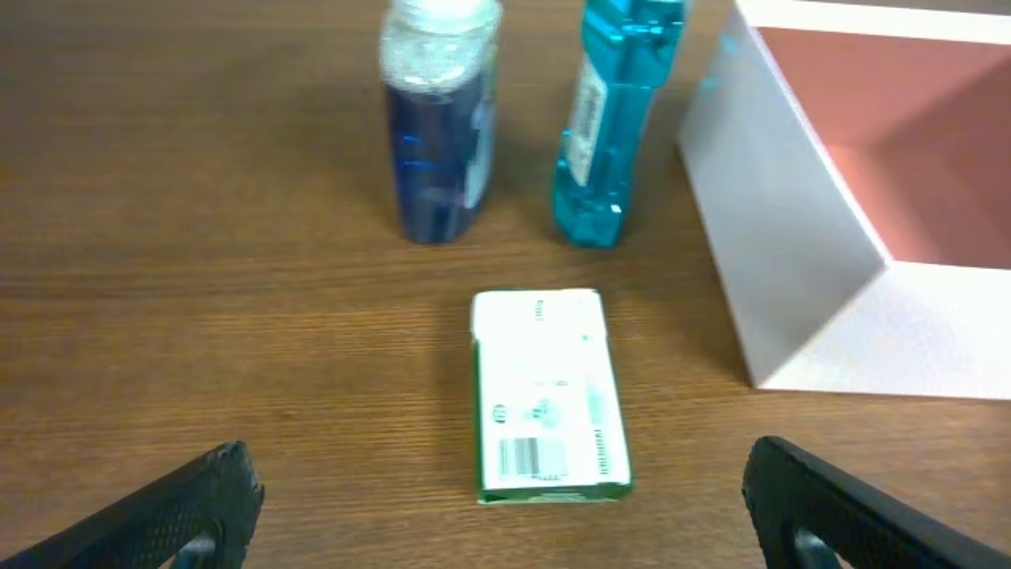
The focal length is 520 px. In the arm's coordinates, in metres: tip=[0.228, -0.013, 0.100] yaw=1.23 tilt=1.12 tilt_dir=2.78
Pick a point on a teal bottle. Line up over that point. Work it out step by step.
Teal bottle: at (634, 29)
Going straight down, the gripper lands: below the image
Gap right in the image ≈ 0.048 m
Gap up in the image ≈ 0.170 m
Image right, in the arm's axes = (cos(yaw), sin(yaw)) = (cos(1.23), sin(1.23)) = (0.334, 0.942)
Image up, in the arm's axes = (-sin(yaw), cos(yaw)) = (-0.942, 0.334)
Move = gap right · image right + gap up · image up = 0.048 · (0.334, 0.942) + 0.170 · (-0.942, 0.334) = (-0.144, 0.102) m
New position = tip + move = (0.228, -0.013) + (-0.144, 0.102) = (0.084, 0.089) m
Length of the move = √((-0.144)² + 0.102²) = 0.176 m
Lined up before moving (within 0.02 m)? 0.176 ≥ 0.02, so no
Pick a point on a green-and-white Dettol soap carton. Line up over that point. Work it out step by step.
Green-and-white Dettol soap carton: at (553, 449)
Going straight down, the gripper lands: below the image
Gap right in the image ≈ 0.022 m
Gap up in the image ≈ 0.036 m
Image right, in the arm's axes = (cos(yaw), sin(yaw)) = (cos(1.23), sin(1.23)) = (0.334, 0.942)
Image up, in the arm's axes = (-sin(yaw), cos(yaw)) = (-0.942, 0.334)
Move = gap right · image right + gap up · image up = 0.022 · (0.334, 0.942) + 0.036 · (-0.942, 0.334) = (-0.027, 0.033) m
New position = tip + move = (0.228, -0.013) + (-0.027, 0.033) = (0.201, 0.020) m
Length of the move = √((-0.027)² + 0.033²) = 0.043 m
Lined up before moving (within 0.02 m)? 0.043 ≥ 0.02, so no
